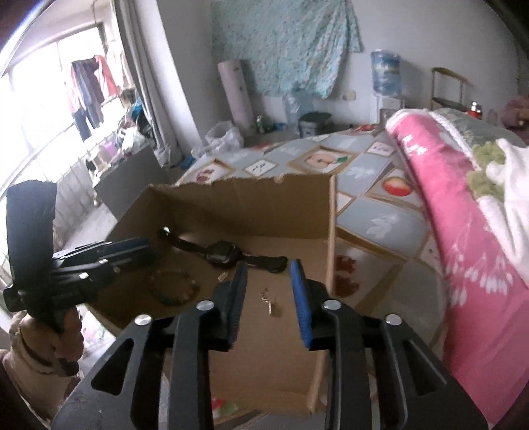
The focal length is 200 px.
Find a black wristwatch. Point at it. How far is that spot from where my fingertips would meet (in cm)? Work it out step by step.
Where the fingertips would meet: pixel (272, 273), depth ≈ 12.9 cm
Black wristwatch: pixel (223, 254), depth ≈ 27.7 cm
Ahead = object depth − fingertip depth = 27.7 − 12.9 = 14.8 cm
Right of the fingertips ≈ -6.7 cm
Down from the fingertips ≈ 1.6 cm
Distance = √(ahead² + right² + down²) = √(14.8² + (-6.7)² + 1.6²) = 16.3 cm
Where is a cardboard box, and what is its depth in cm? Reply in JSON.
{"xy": [285, 215], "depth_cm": 27.9}
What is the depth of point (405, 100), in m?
1.282
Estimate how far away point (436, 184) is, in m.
0.295
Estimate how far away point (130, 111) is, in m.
1.455
